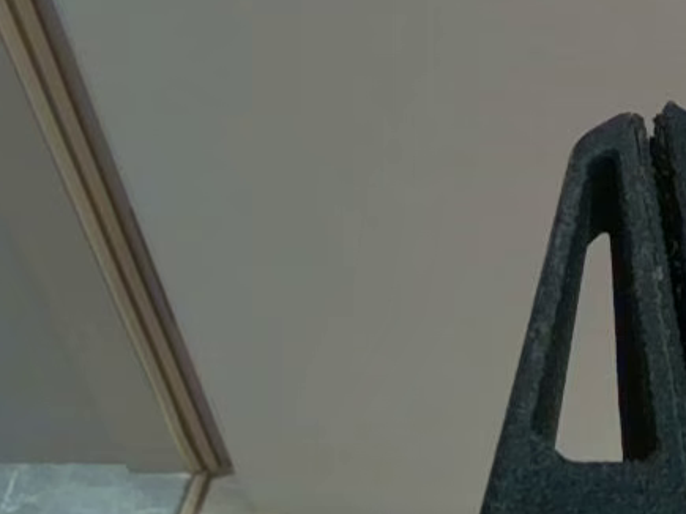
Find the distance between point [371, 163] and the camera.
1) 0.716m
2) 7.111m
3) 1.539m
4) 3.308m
1)
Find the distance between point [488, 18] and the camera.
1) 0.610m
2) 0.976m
1)
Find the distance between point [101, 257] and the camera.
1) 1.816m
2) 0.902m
2)
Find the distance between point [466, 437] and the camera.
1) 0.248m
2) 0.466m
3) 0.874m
3)
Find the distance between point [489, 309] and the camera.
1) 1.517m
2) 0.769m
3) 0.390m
2)
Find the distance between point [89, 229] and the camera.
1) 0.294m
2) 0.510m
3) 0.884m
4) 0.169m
3)
